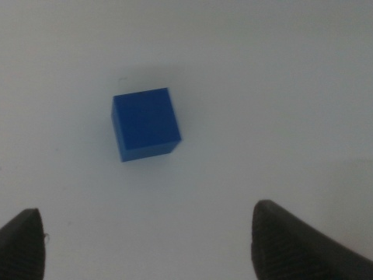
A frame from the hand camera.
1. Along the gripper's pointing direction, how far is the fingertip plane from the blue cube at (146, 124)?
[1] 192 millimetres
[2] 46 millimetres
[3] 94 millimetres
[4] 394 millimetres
[1]
